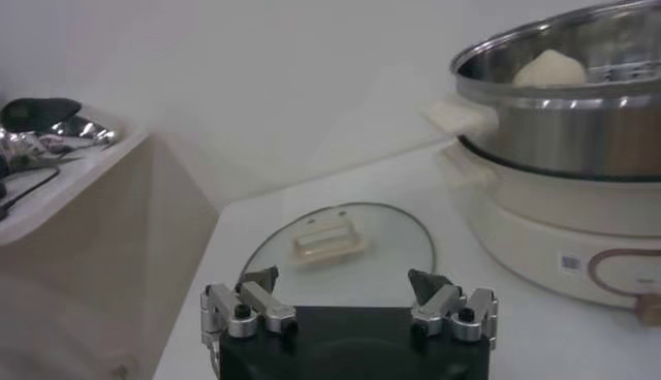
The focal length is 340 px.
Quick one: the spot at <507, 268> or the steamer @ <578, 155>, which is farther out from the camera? spot at <507, 268>
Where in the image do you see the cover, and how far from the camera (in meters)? <402, 232>, 0.497 meters
